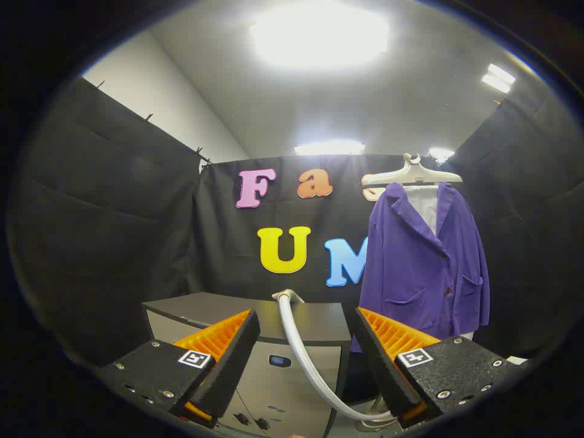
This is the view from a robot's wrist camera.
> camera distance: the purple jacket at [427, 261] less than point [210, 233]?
Yes
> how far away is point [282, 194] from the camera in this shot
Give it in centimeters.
Around 124 cm.
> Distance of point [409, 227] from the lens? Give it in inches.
Depth: 19 in.
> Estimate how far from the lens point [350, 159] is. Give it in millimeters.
I'd estimate 1312 mm.
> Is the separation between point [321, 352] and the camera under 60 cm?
Yes
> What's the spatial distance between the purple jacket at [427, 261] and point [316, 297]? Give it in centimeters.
The distance is about 69 cm.
